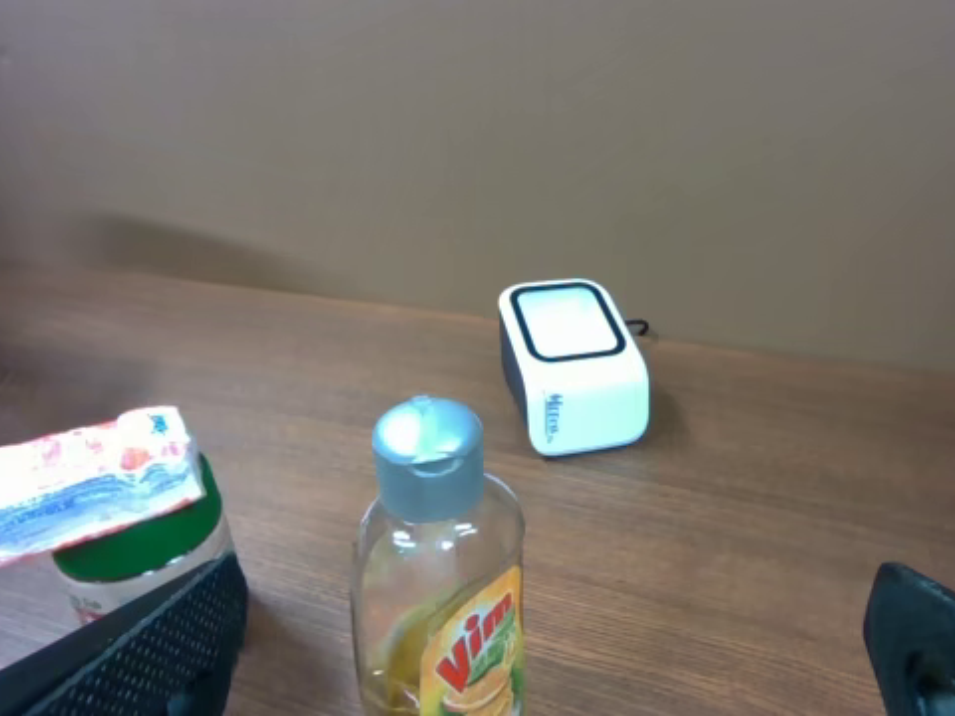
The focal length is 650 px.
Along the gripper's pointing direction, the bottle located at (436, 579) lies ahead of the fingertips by 70 mm.
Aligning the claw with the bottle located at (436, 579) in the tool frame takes 35 mm left and 64 mm down.
